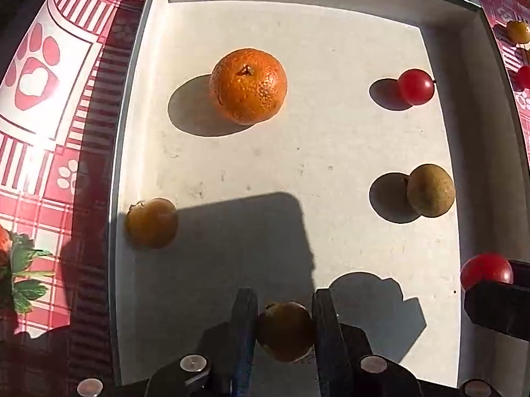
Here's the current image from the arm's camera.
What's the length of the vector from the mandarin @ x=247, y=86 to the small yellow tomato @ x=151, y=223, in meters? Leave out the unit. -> 0.073
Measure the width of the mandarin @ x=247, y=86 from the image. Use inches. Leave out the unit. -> 1.4
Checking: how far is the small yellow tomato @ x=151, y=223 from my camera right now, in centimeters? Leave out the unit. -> 13.9
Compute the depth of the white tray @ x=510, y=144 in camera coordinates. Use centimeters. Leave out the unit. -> 16.8
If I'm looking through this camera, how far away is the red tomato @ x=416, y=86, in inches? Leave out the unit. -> 6.7
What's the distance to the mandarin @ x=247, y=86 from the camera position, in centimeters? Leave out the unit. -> 14.3
